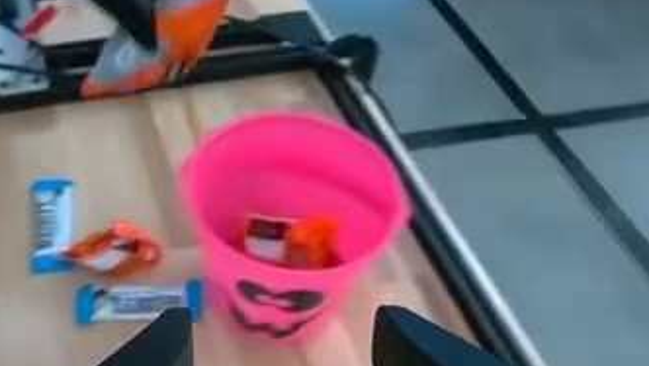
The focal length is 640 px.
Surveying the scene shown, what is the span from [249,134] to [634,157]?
187.4cm

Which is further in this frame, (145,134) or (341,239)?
(145,134)

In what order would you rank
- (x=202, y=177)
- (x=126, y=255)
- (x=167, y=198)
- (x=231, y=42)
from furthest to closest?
(x=231, y=42) > (x=167, y=198) > (x=126, y=255) > (x=202, y=177)

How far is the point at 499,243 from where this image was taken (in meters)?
1.715

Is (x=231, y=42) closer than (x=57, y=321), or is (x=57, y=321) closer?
(x=57, y=321)

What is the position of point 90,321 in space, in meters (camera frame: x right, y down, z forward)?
(-0.173, 0.103, 0.449)

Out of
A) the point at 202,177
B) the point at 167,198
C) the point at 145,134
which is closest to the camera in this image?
the point at 202,177

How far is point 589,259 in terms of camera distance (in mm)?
1737

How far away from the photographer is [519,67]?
2.298 metres

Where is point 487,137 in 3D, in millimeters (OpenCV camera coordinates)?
(482, -131, 2011)

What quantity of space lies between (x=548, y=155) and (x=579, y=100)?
33.8cm

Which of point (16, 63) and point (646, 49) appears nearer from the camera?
point (16, 63)

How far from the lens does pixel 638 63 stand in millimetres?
2435

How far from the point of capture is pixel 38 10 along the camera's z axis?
2.271 ft

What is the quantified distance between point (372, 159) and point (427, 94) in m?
1.686

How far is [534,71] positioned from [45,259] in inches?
81.93

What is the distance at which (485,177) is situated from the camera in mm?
1888

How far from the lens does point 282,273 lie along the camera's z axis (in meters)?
0.382

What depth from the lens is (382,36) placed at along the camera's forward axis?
7.536ft

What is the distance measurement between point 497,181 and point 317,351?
149.8 cm

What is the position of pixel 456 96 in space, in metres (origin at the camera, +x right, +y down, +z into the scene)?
(0.409, -0.269, 2.124)

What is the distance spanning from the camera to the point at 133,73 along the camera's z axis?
10.32 inches

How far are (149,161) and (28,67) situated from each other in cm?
16.0
